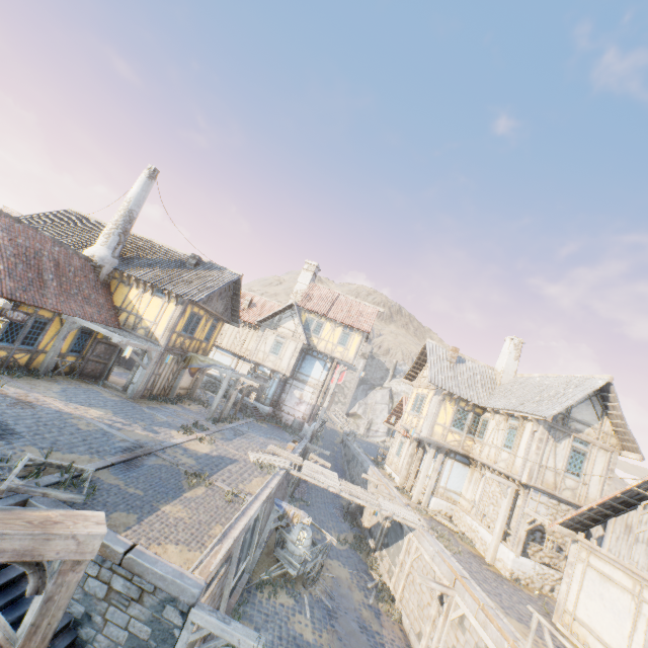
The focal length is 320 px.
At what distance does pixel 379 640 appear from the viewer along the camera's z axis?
12.0 meters

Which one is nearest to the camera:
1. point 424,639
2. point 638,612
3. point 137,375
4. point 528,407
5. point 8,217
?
point 638,612

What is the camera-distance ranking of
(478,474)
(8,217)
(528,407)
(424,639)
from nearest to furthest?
(424,639), (8,217), (528,407), (478,474)

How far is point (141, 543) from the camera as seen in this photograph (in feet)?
22.7

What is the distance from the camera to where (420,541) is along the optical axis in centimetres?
1473

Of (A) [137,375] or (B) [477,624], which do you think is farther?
(A) [137,375]

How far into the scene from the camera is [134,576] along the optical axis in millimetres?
6422

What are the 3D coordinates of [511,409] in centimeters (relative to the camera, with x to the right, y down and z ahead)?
(973, 443, 1678)

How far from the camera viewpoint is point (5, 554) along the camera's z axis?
2.01m

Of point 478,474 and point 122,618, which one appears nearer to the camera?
point 122,618

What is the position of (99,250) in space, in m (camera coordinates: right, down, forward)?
(-12.11, -3.96, 17.50)

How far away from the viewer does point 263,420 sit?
2589 centimetres

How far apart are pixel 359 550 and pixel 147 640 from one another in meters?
14.9

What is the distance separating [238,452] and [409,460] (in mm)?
12319

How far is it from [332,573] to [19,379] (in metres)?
15.9

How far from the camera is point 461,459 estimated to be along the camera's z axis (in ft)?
64.9

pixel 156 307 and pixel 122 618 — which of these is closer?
pixel 122 618

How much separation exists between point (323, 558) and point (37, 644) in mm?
14369

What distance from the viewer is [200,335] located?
21.0m

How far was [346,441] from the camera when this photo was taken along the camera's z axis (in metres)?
34.6

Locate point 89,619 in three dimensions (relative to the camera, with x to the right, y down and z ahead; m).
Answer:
(-4.57, 5.75, 6.32)

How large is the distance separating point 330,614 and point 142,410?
1178 centimetres

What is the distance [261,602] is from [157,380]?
11.9 meters
